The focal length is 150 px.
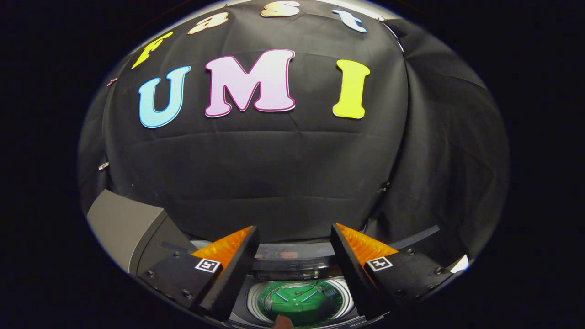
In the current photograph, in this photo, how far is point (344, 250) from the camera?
0.098m

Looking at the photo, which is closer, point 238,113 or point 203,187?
point 238,113

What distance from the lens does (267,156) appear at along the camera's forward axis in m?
0.582

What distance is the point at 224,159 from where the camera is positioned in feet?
1.851

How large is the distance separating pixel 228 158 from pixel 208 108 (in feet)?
0.826

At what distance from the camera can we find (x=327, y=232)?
0.866 meters

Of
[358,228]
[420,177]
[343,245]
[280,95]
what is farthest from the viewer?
[358,228]

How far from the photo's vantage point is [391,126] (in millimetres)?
560

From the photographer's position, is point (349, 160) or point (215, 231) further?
point (215, 231)

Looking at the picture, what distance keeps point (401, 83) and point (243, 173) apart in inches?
34.85

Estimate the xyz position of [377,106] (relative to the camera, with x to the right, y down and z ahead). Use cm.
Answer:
(35.0, -31.5, 51.4)

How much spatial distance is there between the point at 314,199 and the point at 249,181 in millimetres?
320

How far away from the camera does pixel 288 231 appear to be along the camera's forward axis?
2.661ft

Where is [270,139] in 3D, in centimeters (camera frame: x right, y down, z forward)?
(-9.6, -13.6, 55.2)

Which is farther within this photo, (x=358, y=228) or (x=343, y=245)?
(x=358, y=228)

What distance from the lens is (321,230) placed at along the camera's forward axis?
0.843 metres

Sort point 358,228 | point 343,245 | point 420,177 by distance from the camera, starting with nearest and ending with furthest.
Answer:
point 343,245, point 420,177, point 358,228

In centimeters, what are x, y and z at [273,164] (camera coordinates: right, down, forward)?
(-8.8, -3.1, 60.2)

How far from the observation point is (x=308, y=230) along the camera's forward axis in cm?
82.6

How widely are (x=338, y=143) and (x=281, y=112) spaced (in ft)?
0.879

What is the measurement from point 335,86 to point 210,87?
0.480m

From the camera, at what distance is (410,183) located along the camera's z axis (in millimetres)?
592

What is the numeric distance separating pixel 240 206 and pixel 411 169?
2.866 feet
